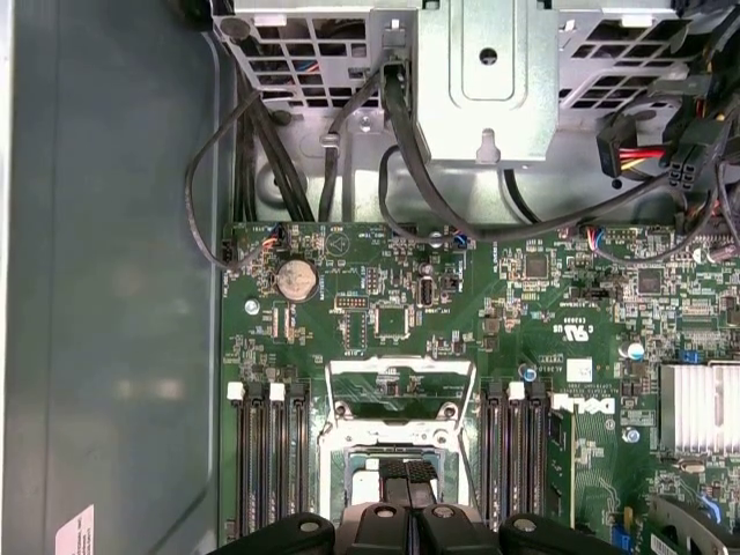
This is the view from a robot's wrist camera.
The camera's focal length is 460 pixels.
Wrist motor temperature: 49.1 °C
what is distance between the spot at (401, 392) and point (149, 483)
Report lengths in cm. 12.0
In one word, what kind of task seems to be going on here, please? Assembly
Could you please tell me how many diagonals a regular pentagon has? Five diagonals
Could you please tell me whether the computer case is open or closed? The computer case is open, with its insides showing.
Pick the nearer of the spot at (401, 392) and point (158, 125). point (158, 125)
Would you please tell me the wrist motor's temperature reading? 49.1 °C
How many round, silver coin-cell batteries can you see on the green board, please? Just one
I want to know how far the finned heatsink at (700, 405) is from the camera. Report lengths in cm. 22.1
